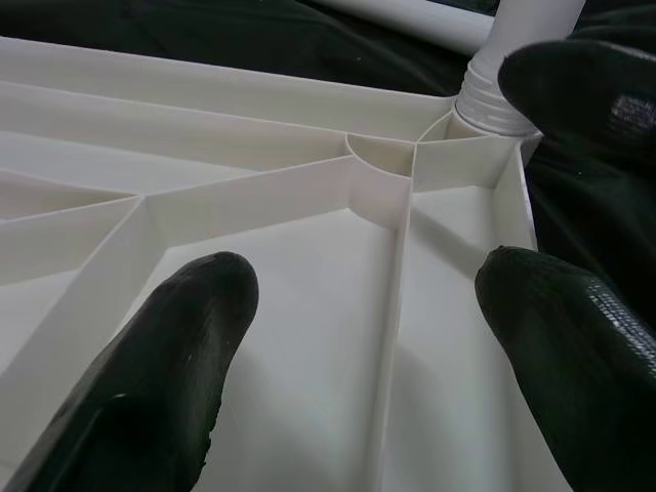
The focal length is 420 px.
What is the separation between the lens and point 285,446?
12.2 cm

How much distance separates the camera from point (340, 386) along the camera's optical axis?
0.135m

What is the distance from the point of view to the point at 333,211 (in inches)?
7.71

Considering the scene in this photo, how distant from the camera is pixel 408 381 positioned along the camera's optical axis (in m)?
0.135

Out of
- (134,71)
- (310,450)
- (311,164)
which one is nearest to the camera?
(310,450)

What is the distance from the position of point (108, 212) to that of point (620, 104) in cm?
17.5

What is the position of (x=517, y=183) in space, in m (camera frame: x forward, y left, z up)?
(0.187, -0.082, 0.025)

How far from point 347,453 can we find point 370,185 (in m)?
0.108

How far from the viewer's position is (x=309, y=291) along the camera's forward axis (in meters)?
0.162

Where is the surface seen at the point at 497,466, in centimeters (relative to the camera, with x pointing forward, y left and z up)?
(11.8, -4.7, -6.5)

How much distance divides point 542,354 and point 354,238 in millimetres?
118

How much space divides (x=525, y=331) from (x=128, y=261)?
5.33 inches

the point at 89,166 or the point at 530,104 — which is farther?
the point at 89,166

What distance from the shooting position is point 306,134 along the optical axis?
0.659 feet

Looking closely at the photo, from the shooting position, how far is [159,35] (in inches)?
12.19

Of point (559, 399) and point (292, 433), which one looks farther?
point (292, 433)

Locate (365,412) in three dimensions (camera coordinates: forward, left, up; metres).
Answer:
(0.130, -0.010, -0.054)

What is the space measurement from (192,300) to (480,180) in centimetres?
18.2

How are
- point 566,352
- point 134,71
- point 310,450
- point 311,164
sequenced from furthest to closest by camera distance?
1. point 134,71
2. point 311,164
3. point 310,450
4. point 566,352

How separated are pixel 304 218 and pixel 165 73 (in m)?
0.118

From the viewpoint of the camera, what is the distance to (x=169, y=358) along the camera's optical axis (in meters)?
0.061

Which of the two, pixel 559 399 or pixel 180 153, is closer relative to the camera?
pixel 559 399

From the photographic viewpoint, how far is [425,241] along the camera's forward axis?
0.608 feet
